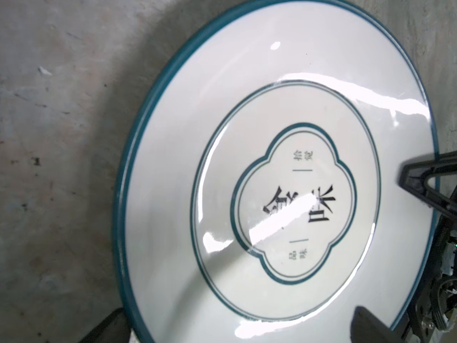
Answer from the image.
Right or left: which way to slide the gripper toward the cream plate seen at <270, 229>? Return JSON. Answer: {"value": "right"}
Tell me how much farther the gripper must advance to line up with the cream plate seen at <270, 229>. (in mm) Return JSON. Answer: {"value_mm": 48}
